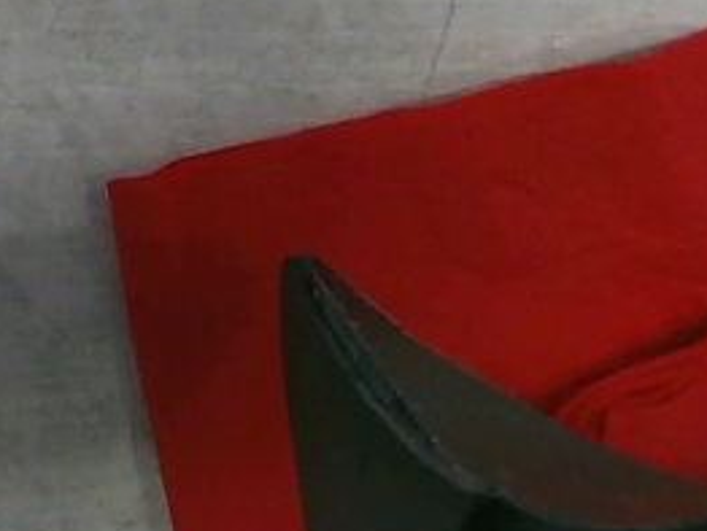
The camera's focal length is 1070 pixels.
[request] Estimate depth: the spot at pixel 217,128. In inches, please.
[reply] Around 6.1 inches.
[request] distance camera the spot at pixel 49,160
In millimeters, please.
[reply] Around 148 millimeters.
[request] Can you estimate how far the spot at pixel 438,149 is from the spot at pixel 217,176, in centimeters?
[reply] Around 3.5 centimeters.
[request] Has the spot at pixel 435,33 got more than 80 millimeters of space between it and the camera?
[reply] Yep.
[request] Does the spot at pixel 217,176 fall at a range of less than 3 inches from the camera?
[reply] Nope.
